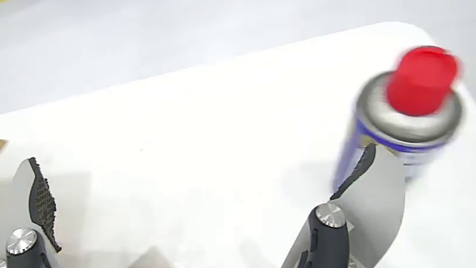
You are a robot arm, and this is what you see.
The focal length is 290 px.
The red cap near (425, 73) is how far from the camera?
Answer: It's 15 cm away.
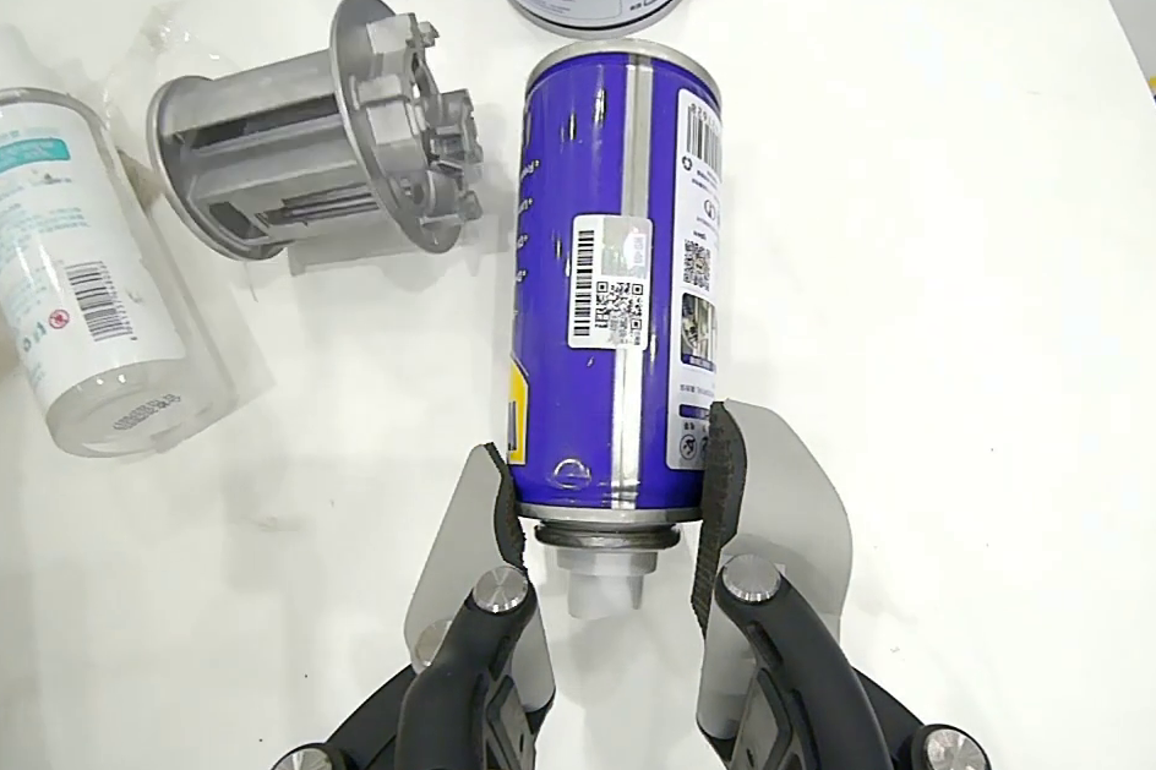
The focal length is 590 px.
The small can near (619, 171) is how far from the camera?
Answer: It's 11 cm away.
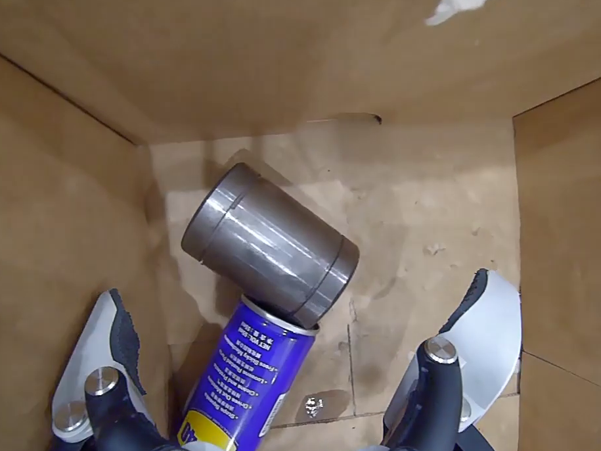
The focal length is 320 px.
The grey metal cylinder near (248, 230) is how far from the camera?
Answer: It's 13 cm away.
